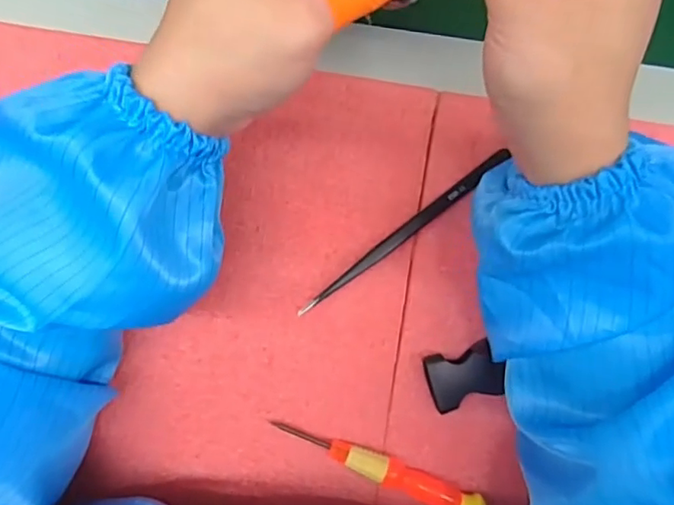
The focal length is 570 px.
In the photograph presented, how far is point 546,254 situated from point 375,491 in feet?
0.540

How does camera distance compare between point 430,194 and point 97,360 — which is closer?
point 97,360

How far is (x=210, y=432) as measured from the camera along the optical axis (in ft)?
0.981

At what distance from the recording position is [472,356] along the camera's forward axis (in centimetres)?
29.5

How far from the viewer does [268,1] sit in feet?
0.614

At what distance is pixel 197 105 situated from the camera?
0.198 m

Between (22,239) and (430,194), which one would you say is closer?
(22,239)

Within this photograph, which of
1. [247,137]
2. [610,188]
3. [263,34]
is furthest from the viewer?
[247,137]

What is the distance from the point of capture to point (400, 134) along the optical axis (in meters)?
0.301

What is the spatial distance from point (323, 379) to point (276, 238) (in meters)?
0.080

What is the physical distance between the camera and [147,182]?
0.189 m

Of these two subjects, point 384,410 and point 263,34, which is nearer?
point 263,34

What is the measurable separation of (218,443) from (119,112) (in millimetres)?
184

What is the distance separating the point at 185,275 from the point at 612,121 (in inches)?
6.78

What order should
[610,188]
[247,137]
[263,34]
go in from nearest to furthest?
[263,34] < [610,188] < [247,137]

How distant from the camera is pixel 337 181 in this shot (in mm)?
300

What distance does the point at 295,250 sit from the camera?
300 millimetres

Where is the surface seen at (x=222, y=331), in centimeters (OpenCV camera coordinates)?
(-6.1, 4.2, 29.7)

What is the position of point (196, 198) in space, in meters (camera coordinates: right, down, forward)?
(-0.055, -0.021, 0.219)

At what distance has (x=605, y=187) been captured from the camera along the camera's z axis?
21.9 centimetres

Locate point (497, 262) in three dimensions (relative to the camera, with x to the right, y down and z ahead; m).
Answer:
(0.068, 0.004, 0.243)

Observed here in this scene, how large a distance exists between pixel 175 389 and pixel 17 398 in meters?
0.091

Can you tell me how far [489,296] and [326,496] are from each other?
14.1 cm
